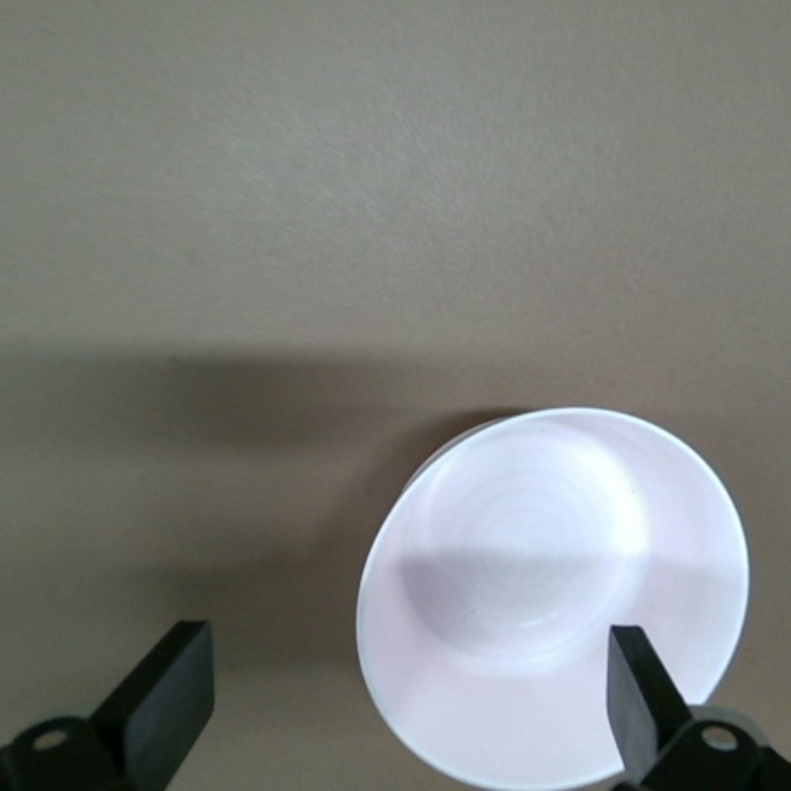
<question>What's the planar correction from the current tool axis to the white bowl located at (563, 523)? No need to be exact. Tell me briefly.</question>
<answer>Shift it 5 cm to the right and 1 cm up.</answer>
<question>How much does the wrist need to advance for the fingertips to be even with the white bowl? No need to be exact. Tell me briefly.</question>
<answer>It's 7 cm.</answer>
